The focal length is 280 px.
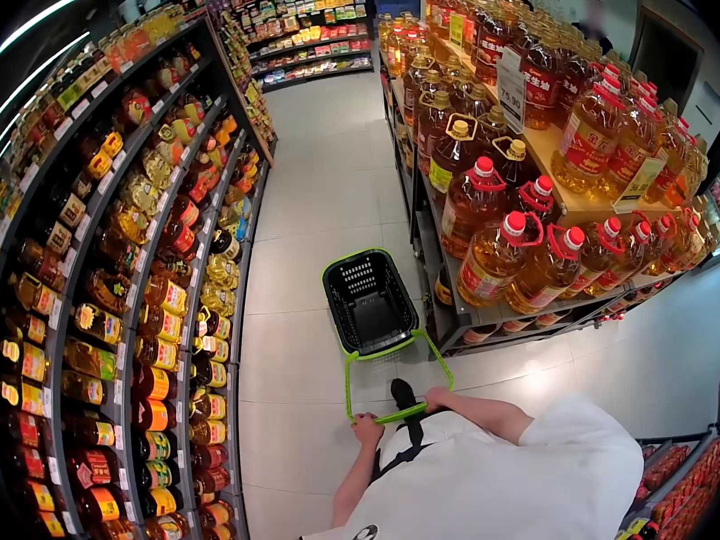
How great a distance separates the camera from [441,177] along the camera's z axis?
835 mm

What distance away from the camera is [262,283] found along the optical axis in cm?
193.0

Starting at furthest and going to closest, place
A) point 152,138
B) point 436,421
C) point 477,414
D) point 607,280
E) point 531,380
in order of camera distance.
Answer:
point 531,380
point 152,138
point 607,280
point 436,421
point 477,414

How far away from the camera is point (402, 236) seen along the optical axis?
1966 mm

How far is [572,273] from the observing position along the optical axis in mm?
533

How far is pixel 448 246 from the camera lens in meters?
0.857

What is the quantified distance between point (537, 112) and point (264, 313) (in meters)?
1.890

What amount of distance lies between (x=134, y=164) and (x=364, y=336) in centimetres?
166.8

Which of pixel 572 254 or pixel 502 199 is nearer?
pixel 572 254

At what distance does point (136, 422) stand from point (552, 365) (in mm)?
2383

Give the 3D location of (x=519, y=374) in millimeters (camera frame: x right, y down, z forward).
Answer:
(1029, 678, 1475)

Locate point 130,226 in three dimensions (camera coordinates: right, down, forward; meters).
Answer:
(-1.086, -0.198, 0.955)

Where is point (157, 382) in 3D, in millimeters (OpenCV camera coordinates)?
(-947, 530, 951)

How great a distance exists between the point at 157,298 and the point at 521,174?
160.1cm

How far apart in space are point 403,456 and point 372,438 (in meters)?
0.208

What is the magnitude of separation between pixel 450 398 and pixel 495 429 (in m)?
0.248

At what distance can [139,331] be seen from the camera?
3.412 ft

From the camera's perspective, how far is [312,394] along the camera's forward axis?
5.379ft

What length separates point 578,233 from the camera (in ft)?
1.532

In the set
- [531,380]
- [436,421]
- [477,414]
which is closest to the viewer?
[477,414]

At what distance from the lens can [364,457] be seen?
561 millimetres

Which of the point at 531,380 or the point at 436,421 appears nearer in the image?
the point at 436,421

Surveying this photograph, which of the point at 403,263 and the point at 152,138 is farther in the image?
the point at 403,263
